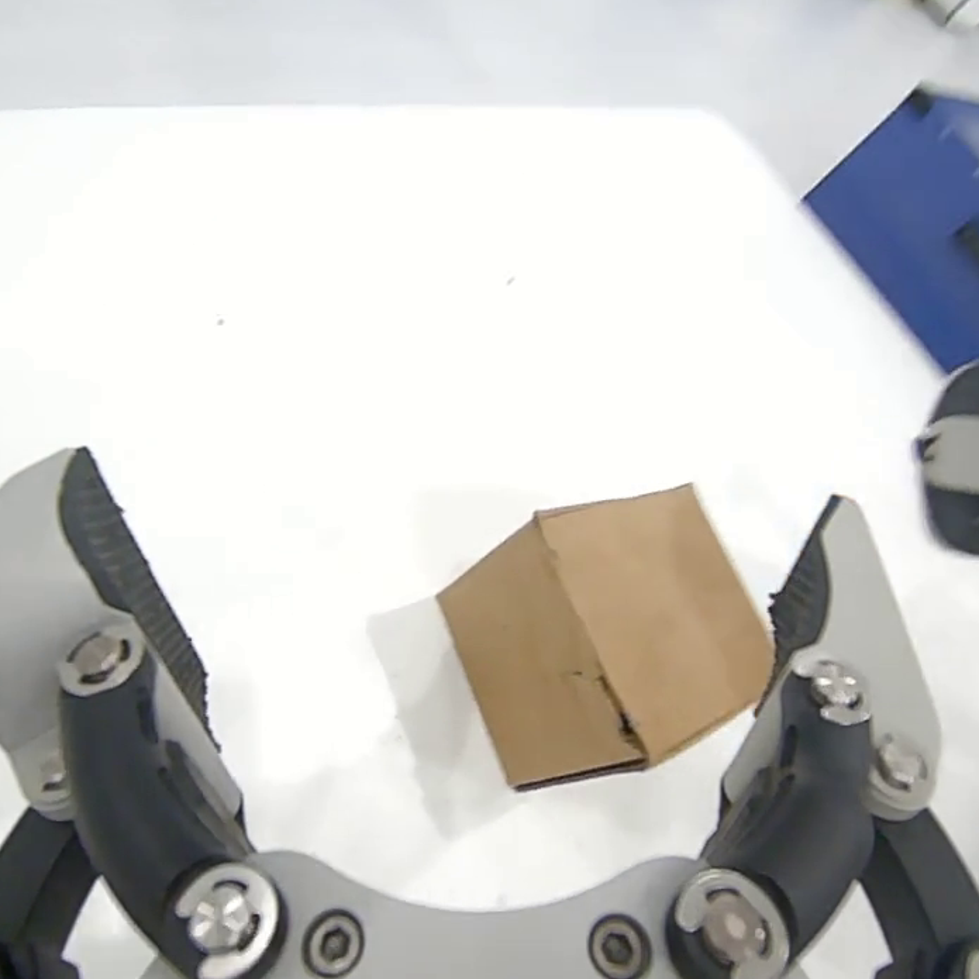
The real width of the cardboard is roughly 0.11 m.
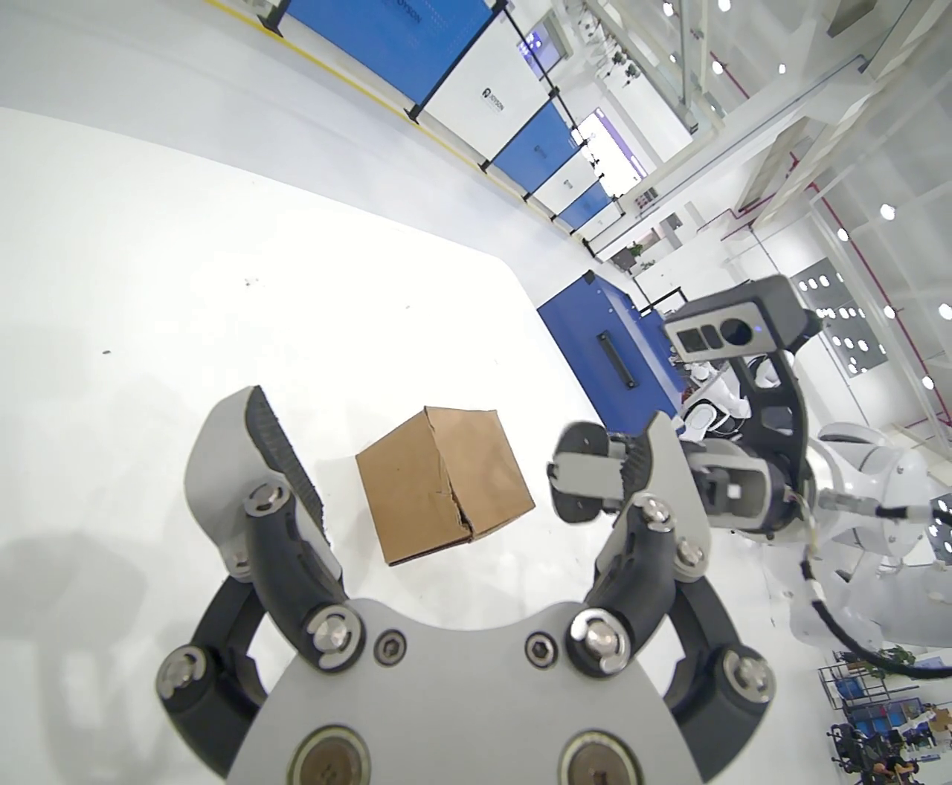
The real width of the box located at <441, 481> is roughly 0.11 m.
